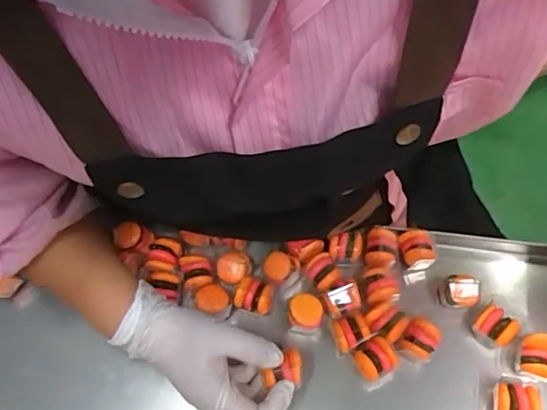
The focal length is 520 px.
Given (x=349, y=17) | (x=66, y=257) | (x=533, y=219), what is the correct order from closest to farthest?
(x=349, y=17)
(x=66, y=257)
(x=533, y=219)

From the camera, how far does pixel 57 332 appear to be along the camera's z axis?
0.52 m

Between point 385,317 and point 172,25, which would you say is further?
point 385,317

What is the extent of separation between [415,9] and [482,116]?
0.297ft

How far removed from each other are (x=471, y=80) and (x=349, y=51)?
0.07 meters

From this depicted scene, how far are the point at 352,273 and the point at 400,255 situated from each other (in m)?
0.05

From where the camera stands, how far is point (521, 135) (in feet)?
4.85

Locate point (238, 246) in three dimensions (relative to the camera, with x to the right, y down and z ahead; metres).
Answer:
(-0.034, 0.042, 0.512)

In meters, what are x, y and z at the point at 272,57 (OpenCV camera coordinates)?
(0.000, -0.069, 0.250)

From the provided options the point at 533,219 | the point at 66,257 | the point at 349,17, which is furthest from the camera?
the point at 533,219

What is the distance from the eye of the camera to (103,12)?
0.21 metres

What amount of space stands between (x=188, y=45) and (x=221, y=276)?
10.26 inches

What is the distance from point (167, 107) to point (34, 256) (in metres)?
0.20

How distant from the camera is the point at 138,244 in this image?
0.50 metres

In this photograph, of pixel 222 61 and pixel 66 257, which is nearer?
pixel 222 61

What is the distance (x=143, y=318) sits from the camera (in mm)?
407

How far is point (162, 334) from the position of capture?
1.327ft

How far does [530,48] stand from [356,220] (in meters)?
0.24

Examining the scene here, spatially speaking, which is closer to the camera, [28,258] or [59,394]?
[28,258]

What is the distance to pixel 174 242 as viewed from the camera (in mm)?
504

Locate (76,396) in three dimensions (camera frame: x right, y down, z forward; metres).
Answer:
(-0.182, 0.177, 0.479)

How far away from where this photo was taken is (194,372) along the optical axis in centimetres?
39.9

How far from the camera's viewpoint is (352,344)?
17.31 inches
